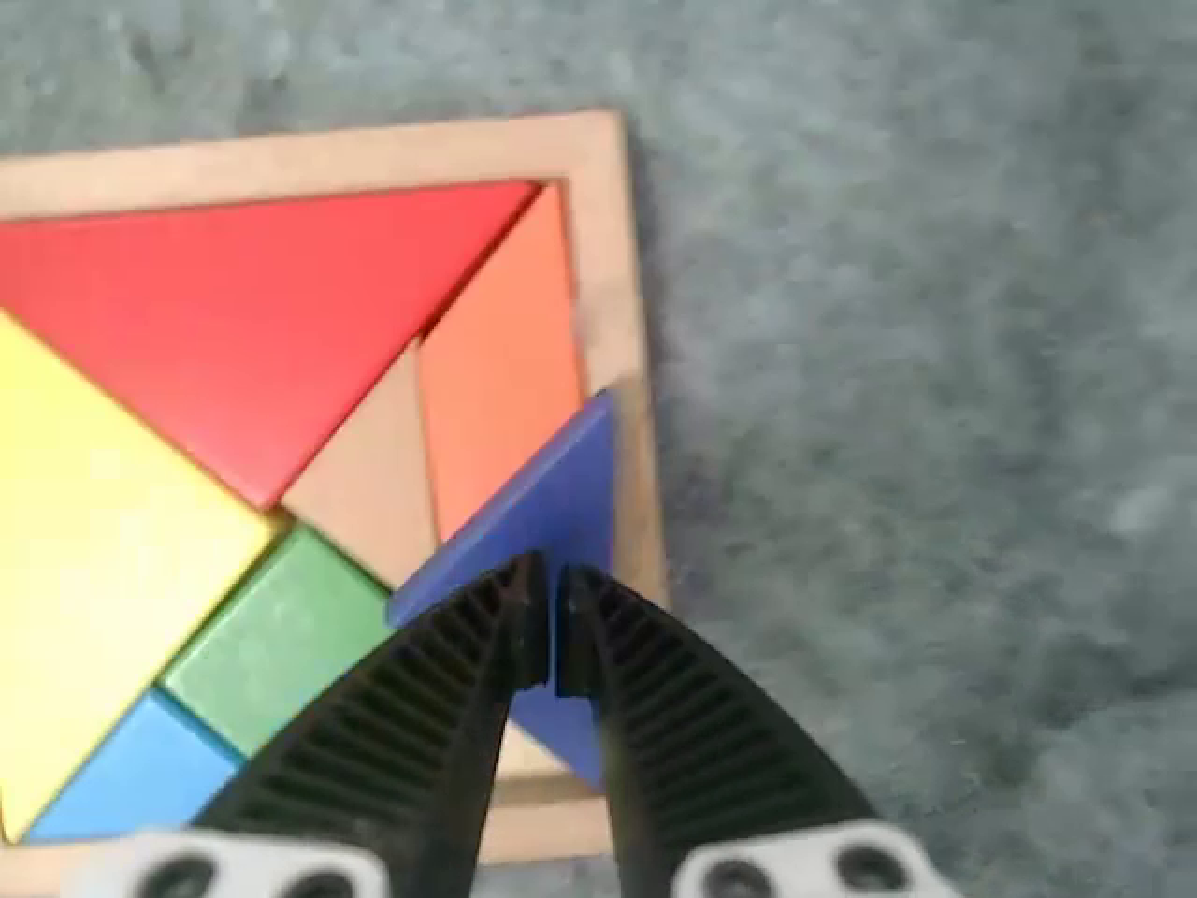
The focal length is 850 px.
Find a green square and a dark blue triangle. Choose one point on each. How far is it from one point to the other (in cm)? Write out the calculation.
Green square: at (305, 616), depth ~ 13.8 cm
Dark blue triangle: at (554, 509), depth ~ 13.0 cm
Offset across the image ~ 4.4 cm
Depth offset = 13.8 - 13.0 = 0.8 cm
Distance = sqrt(offset across the image**2 + depth offset**2) = sqrt(4.4**2 + 0.8**2) = 4.5 cm
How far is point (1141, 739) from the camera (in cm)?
15.0
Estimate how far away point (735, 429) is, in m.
0.149
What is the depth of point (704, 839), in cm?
7.8
